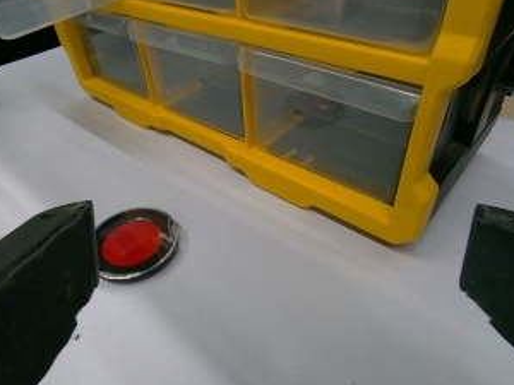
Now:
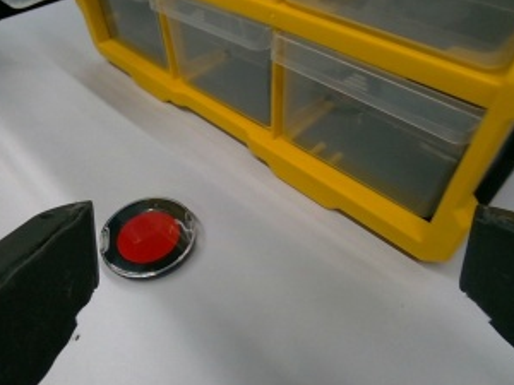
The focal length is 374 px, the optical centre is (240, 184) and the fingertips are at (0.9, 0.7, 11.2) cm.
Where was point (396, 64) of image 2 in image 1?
[344, 58]
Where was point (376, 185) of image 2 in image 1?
[344, 180]
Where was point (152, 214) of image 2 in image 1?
[136, 222]
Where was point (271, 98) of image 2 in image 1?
[243, 110]
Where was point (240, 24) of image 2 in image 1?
[210, 43]
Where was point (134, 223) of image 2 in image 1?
[119, 231]
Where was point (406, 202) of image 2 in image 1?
[373, 191]
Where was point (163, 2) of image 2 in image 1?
[141, 33]
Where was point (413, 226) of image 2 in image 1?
[381, 212]
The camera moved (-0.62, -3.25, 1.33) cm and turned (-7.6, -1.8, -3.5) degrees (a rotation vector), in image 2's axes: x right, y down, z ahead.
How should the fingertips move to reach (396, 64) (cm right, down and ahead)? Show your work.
In image 1: (344, 58)
Lens distortion: small
With the camera's turn undone = (344, 58) rotated by (7.6, 1.8, 3.5) degrees = (373, 6)
Disparity in y = 6 - 64 = -58 px
Pixels from centre = 6 - 184 = -178 px
Depth = (focal length * move down - pixels from centre * move ahead) / disparity = (374 * (-3.25) - (-178) * 1.33) / (-58) = (-1215.5 - (-236.74)) / (-58) = -978.76 / (-58) = 16.9 cm
Right of the camera = (x - centre x) * depth / focal length = (396 - 240) * 16.9 / 374 = 7.0 cm
Down from the camera = (y - centre y) * depth / focal length = (64 - 184) * 16.9 / 374 = -5.4 cm
Offset = (right, down, depth) - fingertips = (7.0, -5.4, 16.9) - (0.9, 0.7, 11.2) = (6.1, -6.1, 5.7) cm
Between the fingers? no
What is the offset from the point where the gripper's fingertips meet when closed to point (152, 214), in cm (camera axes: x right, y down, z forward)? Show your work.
In image 1: (136, 222)
Lens distortion: small
With the camera's turn undone = (136, 222) rotated by (7.6, 1.8, 3.5) degrees = (148, 166)
Disparity in y = 166 - 214 = -48 px
Pixels from centre = 166 - 184 = -18 px
Depth = (focal length * move down - pixels from centre * move ahead) / disparity = (374 * (-3.25) - (-18) * 1.33) / (-48) = (-1215.5 - (-23.94)) / (-48) = -1191.56 / (-48) = 24.8 cm
Right of the camera = (x - centre x) * depth / focal length = (152 - 240) * 24.8 / 374 = -5.8 cm
Down from the camera = (y - centre y) * depth / focal length = (214 - 184) * 24.8 / 374 = 2.0 cm
Offset = (right, down, depth) - fingertips = (-5.8, 2.0, 24.8) - (0.9, 0.7, 11.2) = (-6.7, 1.3, 13.6) cm
Between the fingers? no
